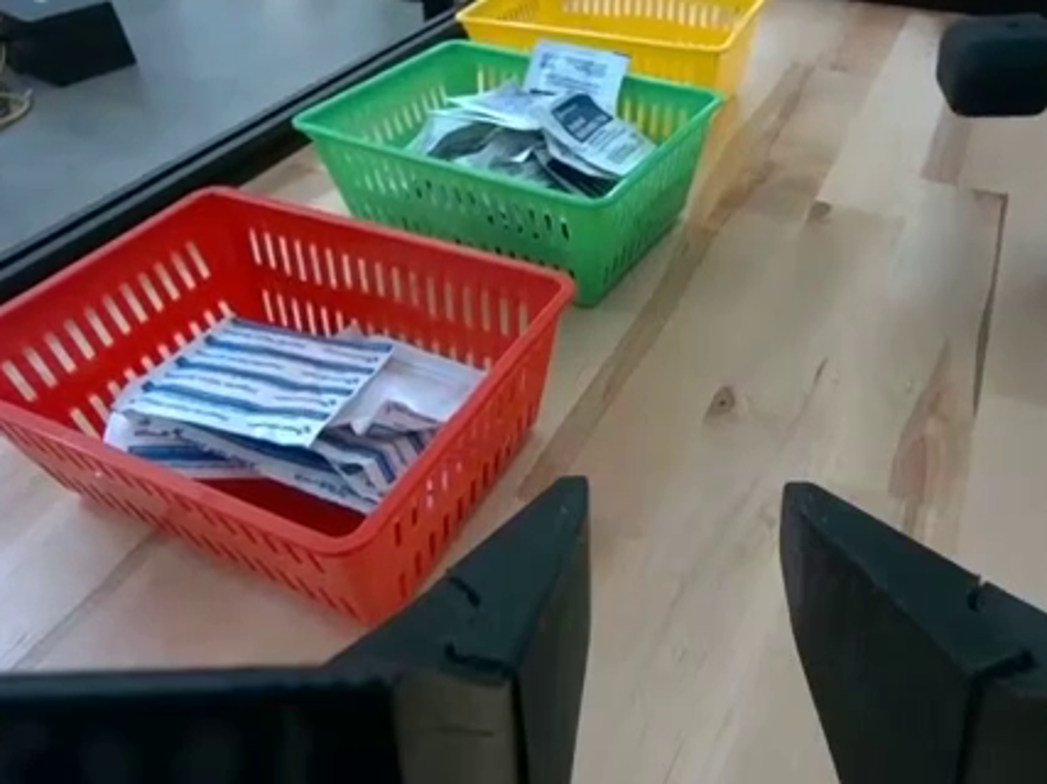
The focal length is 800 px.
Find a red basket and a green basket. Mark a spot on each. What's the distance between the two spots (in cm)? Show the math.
Red basket: at (246, 256), depth ~ 29.3 cm
Green basket: at (567, 231), depth ~ 30.5 cm
Offset across the image ~ 11.9 cm
Depth offset = 30.5 - 29.3 = 1.2 cm
Distance = sqrt(offset across the image**2 + depth offset**2) = sqrt(11.9**2 + 1.2**2) = 12.0 cm
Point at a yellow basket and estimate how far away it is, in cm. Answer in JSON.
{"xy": [670, 20], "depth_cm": 49.3}
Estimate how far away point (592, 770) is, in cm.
19.1
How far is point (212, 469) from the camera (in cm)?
22.8
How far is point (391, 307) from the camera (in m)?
0.278
